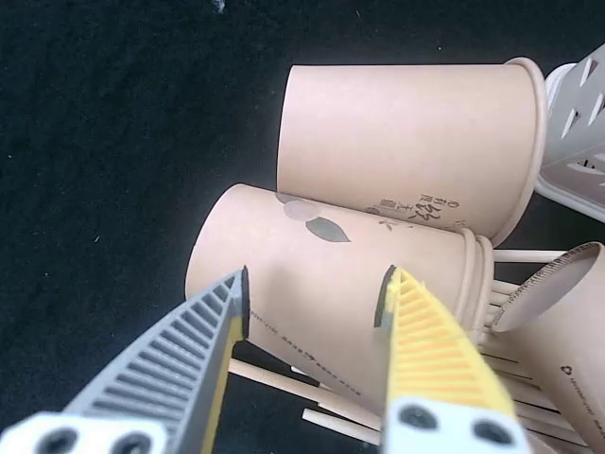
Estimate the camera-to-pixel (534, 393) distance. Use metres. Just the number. 0.190
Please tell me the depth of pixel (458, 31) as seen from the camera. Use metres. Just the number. 0.219
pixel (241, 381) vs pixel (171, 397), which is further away pixel (241, 381)
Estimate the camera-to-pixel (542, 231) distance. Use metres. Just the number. 0.206
